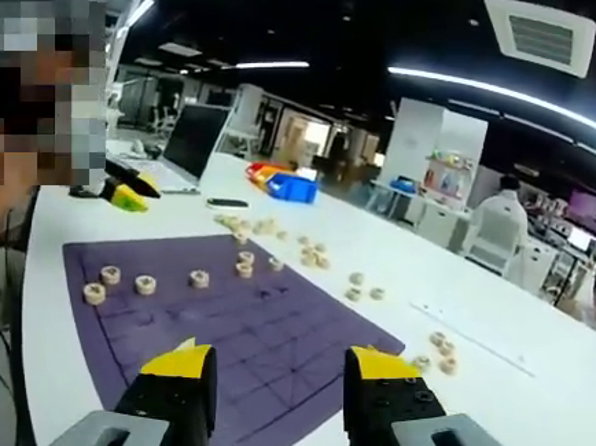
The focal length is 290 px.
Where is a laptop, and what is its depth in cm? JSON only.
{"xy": [177, 172], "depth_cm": 90.4}
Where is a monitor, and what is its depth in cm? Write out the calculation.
Position in the image: (198, 129)
Edges: (181, 169), (208, 105)
Size in the image = √((208 - 181)² + (169 - 105)²) = 69 px
Real size ≈ 22.4 cm
Distance from the camera = focal length · real size / size in the image = 290 · 22.4 / 69 = 94.1 cm
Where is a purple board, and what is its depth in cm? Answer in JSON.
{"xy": [280, 335], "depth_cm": 32.8}
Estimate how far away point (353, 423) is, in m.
0.07
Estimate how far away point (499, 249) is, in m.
2.06
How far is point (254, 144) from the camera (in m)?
5.32
